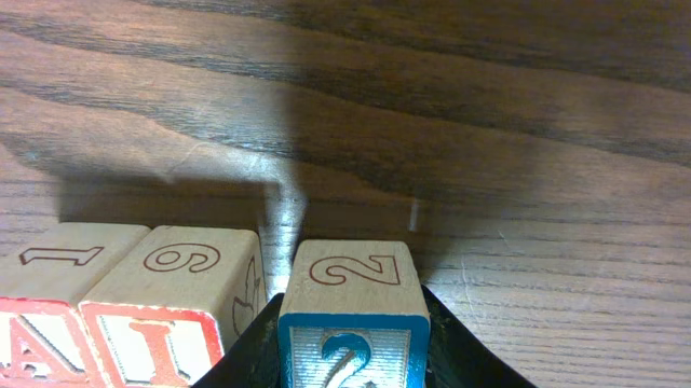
**Going straight to the cube at pixel <171, 307> from the block at pixel <353, 318>, does the wrist move toward the image's right or left side?
A: left
B: right**
A

**Counting items across the picture from one side, which side, right or left, should you count from for the block at pixel <353, 318> to be counted before the cube at pixel <171, 307>?
A: left
B: right**
B

